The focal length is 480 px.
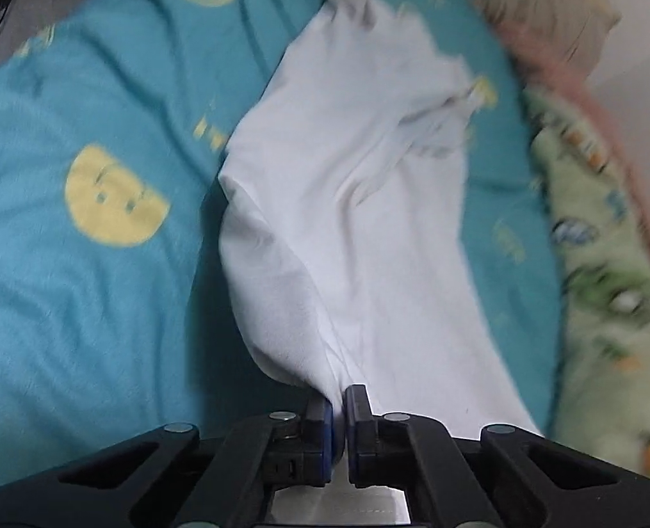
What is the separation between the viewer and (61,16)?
2.468ft

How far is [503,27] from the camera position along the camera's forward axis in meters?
0.997

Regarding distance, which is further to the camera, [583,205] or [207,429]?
[583,205]

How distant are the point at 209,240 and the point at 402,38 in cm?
37.3

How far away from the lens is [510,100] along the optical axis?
91.1cm

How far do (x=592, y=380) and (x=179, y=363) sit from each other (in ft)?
1.692

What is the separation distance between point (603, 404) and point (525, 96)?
2.146ft

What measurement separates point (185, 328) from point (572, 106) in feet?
2.987

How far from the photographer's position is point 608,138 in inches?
34.87

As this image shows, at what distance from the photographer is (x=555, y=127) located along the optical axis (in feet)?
2.710

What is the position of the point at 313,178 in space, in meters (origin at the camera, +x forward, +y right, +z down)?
(0.405, -0.010, -0.073)

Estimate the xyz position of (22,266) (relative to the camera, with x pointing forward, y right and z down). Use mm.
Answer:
(237, -175, 0)

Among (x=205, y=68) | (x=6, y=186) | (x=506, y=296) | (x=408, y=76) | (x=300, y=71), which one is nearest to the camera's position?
(x=6, y=186)

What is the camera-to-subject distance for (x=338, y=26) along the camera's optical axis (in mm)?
493

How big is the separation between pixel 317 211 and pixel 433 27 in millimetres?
581

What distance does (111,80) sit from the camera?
32.9 cm

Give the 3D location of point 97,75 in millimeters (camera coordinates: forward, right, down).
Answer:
(324, -179, -149)

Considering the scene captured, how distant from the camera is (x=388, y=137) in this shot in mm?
485

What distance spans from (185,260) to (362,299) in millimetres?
149

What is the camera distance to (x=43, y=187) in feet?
0.866

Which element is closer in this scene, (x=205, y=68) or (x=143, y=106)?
(x=143, y=106)

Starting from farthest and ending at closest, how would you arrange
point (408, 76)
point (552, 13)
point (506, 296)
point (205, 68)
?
1. point (552, 13)
2. point (506, 296)
3. point (408, 76)
4. point (205, 68)

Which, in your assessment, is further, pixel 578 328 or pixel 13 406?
pixel 578 328
